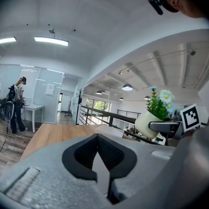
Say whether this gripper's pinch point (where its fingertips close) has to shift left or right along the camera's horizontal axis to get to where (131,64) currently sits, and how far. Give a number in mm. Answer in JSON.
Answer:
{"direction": "right", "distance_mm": 1609}

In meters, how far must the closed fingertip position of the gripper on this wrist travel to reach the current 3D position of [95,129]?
0.690

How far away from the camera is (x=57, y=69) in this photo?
218.6cm

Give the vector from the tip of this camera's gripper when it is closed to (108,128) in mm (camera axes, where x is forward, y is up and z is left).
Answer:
(708, -280, -65)

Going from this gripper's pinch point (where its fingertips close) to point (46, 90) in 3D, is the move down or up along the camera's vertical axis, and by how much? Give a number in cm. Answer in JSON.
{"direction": "up", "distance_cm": 66.8}

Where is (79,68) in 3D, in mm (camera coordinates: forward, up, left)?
(2801, 1882, 1280)

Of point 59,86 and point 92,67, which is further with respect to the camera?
point 92,67

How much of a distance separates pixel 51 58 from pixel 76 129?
3.550 meters

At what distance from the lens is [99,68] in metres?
1.983

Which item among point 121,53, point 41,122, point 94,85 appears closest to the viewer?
point 121,53

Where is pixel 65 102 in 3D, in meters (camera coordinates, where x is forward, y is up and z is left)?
(5.432, 0.223, 3.900)

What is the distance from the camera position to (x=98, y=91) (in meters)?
5.655

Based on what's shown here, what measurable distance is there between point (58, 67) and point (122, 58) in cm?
287.1

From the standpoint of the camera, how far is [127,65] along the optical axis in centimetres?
322.5

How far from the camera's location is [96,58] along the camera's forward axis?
2.487 m

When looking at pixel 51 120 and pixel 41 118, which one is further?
pixel 51 120

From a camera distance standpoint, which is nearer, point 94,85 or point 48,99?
point 48,99

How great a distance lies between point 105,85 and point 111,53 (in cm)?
495.7

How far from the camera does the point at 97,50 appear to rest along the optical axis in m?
2.331

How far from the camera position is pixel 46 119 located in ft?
6.927

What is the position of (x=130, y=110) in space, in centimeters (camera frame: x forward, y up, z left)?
(735.1, -72.1, -312.4)

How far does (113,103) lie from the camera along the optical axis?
8.045 m

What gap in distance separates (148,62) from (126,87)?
203.8cm

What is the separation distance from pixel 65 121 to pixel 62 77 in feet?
8.222

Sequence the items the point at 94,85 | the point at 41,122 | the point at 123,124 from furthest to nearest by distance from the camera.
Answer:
1. the point at 123,124
2. the point at 94,85
3. the point at 41,122

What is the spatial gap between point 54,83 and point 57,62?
107.6 centimetres

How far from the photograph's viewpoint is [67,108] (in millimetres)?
5594
